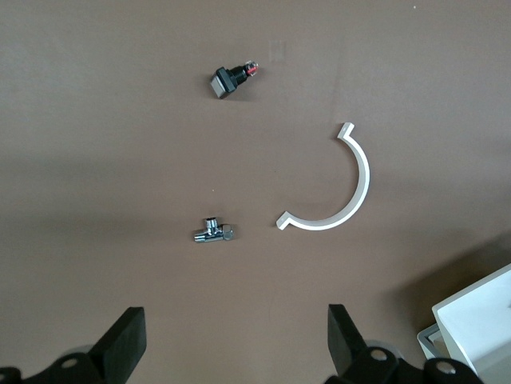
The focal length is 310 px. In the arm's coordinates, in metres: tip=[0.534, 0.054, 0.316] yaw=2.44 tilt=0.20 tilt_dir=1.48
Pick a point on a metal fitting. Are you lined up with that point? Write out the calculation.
Metal fitting: at (215, 232)
Where the gripper would land: (226, 184)
Offset right in the picture ~ -0.020 m
Offset up in the picture ~ -0.071 m
Picture right, in the arm's axes = (cos(yaw), sin(yaw)) = (cos(2.44), sin(2.44)) = (-0.764, 0.645)
Picture up, in the arm's axes = (-sin(yaw), cos(yaw)) = (-0.645, -0.764)
Move = offset right * picture right + offset up * picture up = -0.020 * (-0.764, 0.645) + (-0.071) * (-0.645, -0.764) = (0.061, 0.041) m
Goal = tip + move = (0.534, 0.054) + (0.061, 0.041) = (0.595, 0.095) m
Distance to move = sqrt(0.061**2 + 0.041**2) = 0.073 m
Lined up (within 0.02 m)? 0.073 >= 0.02, so no
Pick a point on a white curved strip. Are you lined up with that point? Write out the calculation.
White curved strip: at (348, 211)
Where the gripper would land: (226, 184)
Offset right in the picture ~ 0.192 m
Offset up in the picture ~ -0.049 m
Picture right, in the arm's axes = (cos(yaw), sin(yaw)) = (cos(2.44), sin(2.44)) = (-0.764, 0.645)
Picture up, in the arm's axes = (-sin(yaw), cos(yaw)) = (-0.645, -0.764)
Move = offset right * picture right + offset up * picture up = 0.192 * (-0.764, 0.645) + (-0.049) * (-0.645, -0.764) = (-0.115, 0.161) m
Goal = tip + move = (0.534, 0.054) + (-0.115, 0.161) = (0.419, 0.215) m
Distance to move = sqrt((-0.115)**2 + 0.161**2) = 0.198 m
Lined up (within 0.02 m)? 0.198 >= 0.02, so no
